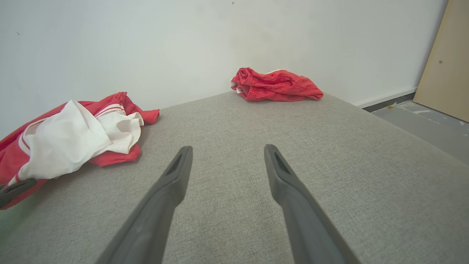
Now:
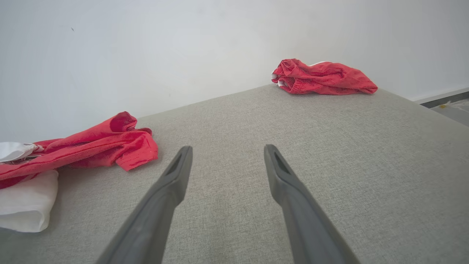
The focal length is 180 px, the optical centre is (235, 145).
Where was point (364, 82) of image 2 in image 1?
[311, 89]
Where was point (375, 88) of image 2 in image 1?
[321, 95]
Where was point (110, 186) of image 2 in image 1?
[55, 204]
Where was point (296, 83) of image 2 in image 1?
[251, 90]
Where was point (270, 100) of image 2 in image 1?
[228, 107]
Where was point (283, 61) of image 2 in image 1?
[240, 69]
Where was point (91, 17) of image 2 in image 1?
[40, 23]
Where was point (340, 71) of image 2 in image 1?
[290, 79]
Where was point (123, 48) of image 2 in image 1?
[77, 54]
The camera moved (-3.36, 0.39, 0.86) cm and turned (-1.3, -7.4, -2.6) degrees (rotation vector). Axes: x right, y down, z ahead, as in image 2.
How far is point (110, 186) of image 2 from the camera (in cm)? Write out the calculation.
Match in image 1: (55, 204)
Lens distortion: too large to triangulate
Depth by eye: about 23.9 cm
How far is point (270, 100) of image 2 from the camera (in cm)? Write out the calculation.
Match in image 1: (228, 107)
Lens distortion: small
Corrected for the turn = (228, 107) rotated by (1.3, 7.4, 2.6) degrees = (253, 103)
Parallax in x = 253 - 270 = -17 px
Pixels from centre = 253 - 235 = 18 px
Depth = (focal length * move right - pixels from centre * move ahead) / parallax = (180 * (-3.36) - 18 * 0.86) / (-17) = (-604.8 - 15.48) / (-17) = -620.28 / (-17) = 36.5 cm
